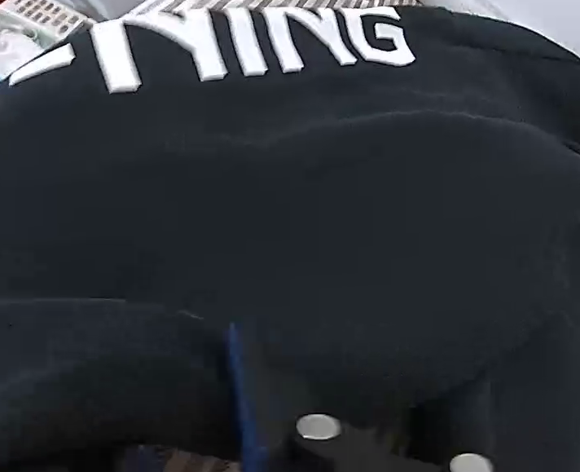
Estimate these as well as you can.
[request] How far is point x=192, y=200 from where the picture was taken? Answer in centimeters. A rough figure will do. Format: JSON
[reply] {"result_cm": 14}
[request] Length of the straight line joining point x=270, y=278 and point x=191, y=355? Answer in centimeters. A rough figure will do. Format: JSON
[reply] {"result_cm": 5}
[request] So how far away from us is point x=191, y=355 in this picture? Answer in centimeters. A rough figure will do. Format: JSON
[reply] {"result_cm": 10}
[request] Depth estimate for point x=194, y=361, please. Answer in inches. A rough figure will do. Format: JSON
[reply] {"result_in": 4}
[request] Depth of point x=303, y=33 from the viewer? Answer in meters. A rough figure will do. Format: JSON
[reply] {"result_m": 0.23}
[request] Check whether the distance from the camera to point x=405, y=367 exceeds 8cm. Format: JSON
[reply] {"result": true}
